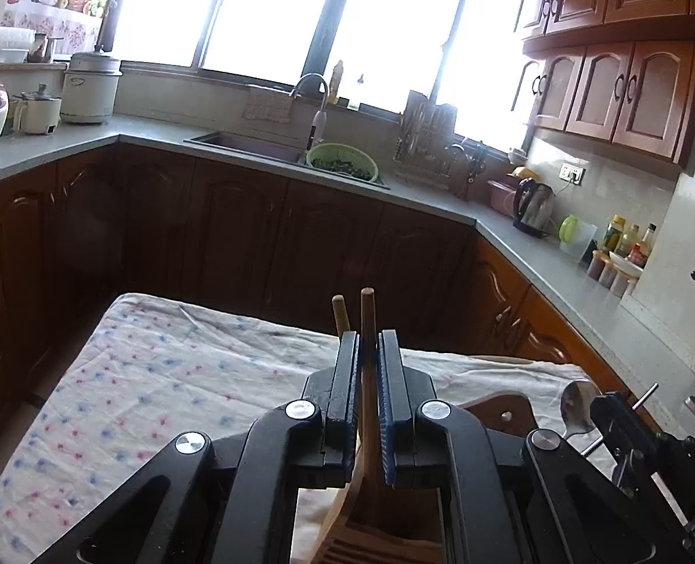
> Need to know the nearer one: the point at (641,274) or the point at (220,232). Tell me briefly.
The point at (641,274) is closer.
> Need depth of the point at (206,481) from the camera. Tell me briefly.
Around 0.06 meters.
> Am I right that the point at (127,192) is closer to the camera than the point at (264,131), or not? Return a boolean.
True
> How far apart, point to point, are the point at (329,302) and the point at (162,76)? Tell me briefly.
The distance is about 1.47 meters.
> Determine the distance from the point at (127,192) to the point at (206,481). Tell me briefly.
I'd say 1.44 meters.
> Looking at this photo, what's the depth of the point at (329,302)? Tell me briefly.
Close to 1.43 meters.
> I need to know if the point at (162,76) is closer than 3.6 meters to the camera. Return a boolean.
True
